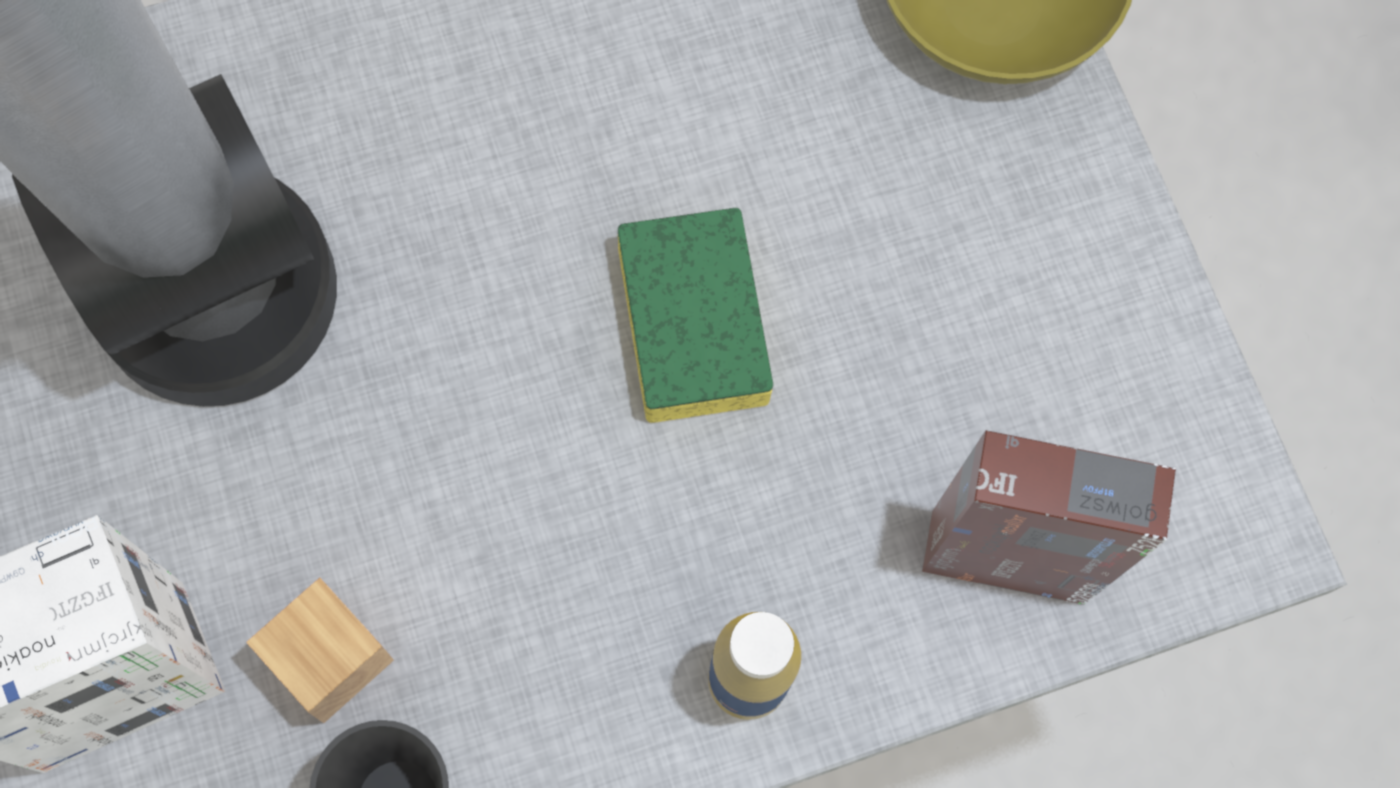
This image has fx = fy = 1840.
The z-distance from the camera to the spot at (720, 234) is 103.9 cm.
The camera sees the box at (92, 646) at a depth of 83.1 cm.
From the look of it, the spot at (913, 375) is 105.4 cm from the camera.
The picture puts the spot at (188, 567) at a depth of 101.0 cm.
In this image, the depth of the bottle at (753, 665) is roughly 88.1 cm.
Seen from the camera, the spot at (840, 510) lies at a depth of 103.0 cm.
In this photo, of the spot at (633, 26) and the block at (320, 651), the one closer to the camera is the block at (320, 651).
